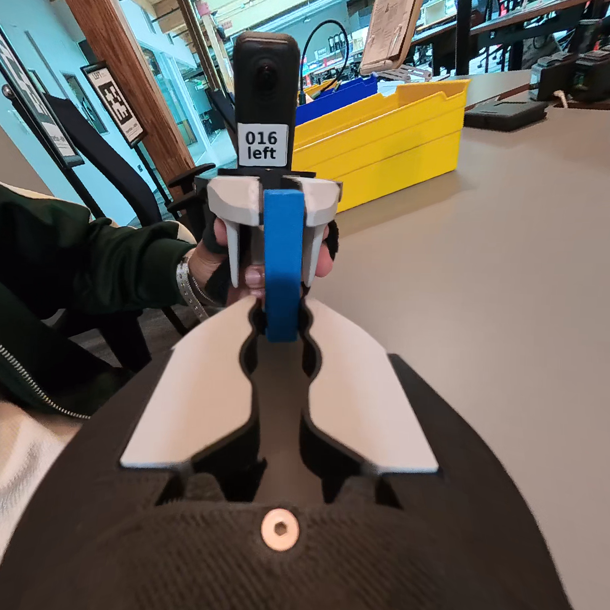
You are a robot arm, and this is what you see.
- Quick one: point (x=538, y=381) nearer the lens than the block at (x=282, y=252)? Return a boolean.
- False
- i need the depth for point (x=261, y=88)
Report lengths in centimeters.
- 21.6 cm.
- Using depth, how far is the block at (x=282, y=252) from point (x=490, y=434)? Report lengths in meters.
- 0.146 m.
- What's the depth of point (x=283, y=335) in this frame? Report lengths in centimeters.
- 13.6 cm.
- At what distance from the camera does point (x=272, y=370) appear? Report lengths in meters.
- 0.248 m.
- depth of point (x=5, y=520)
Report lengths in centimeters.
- 17.0 cm.
